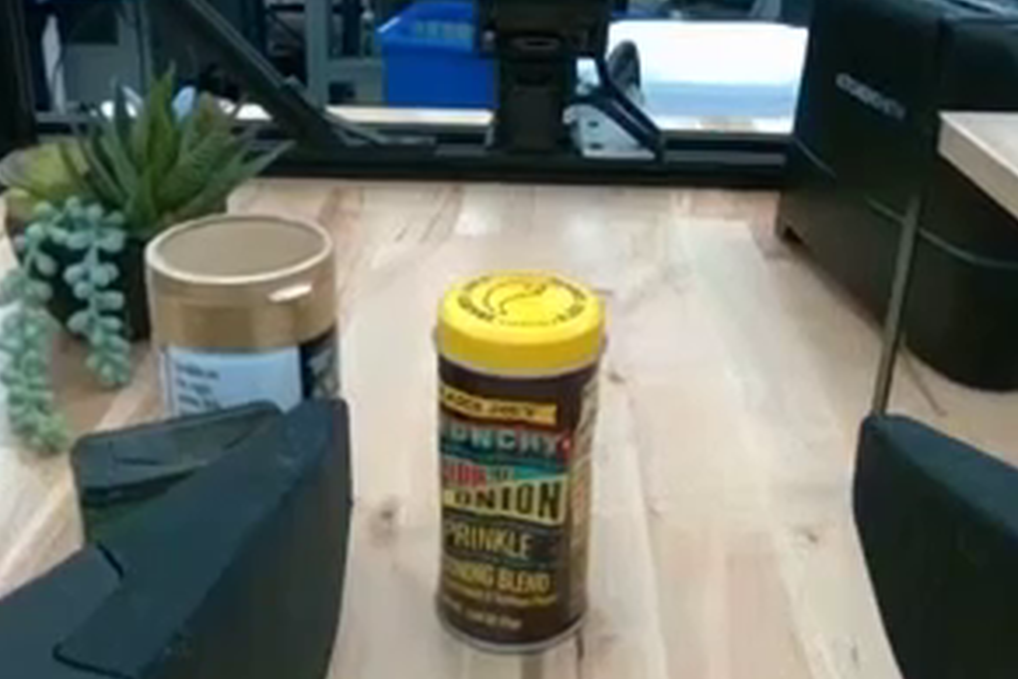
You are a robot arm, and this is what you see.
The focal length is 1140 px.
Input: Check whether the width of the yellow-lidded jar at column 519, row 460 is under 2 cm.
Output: no
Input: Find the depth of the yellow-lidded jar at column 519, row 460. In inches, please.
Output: 12.8 in or so.
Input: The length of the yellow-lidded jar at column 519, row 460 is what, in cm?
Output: I'd put the yellow-lidded jar at column 519, row 460 at 11.6 cm.
